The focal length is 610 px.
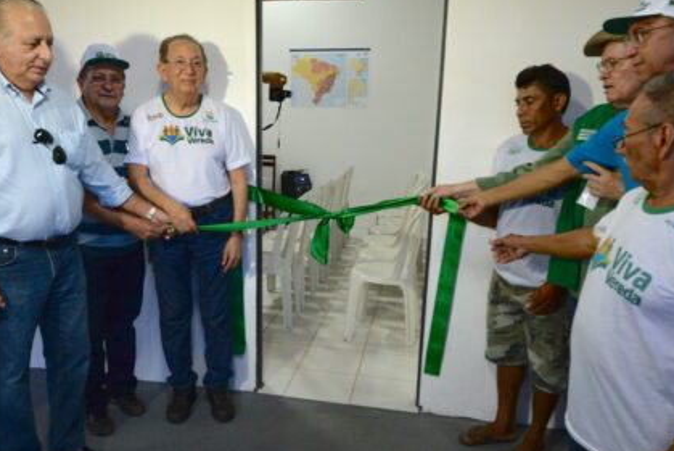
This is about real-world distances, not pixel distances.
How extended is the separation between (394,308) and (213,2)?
8.88 feet

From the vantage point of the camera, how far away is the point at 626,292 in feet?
4.58

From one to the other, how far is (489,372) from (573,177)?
1.14 metres

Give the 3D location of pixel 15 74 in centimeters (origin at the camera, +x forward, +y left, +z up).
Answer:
(203, 108, 50)

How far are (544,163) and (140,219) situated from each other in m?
1.65

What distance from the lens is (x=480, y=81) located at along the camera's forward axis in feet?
9.35

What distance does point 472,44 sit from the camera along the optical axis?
2831 millimetres

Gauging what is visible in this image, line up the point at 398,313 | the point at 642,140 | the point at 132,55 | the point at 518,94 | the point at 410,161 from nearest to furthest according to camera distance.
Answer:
the point at 642,140 < the point at 518,94 < the point at 132,55 < the point at 398,313 < the point at 410,161

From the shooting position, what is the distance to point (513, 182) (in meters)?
2.42

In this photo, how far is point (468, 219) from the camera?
2719 millimetres

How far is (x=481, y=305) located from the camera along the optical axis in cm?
301

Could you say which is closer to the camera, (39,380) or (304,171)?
(39,380)

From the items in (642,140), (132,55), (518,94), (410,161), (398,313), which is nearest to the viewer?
(642,140)

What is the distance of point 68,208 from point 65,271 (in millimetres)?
264

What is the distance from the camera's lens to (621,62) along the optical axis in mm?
1921

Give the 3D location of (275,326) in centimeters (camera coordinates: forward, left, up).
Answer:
(429, 44, -72)

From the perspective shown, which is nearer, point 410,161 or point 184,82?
point 184,82

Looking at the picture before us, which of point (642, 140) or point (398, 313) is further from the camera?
point (398, 313)

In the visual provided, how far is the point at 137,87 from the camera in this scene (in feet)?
10.4

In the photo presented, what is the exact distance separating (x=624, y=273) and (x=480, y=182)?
1.20m

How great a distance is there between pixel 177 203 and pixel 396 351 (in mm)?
1847

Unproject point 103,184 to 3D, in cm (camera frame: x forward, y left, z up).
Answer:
(241, 93, 16)

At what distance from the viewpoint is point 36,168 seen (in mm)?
2059
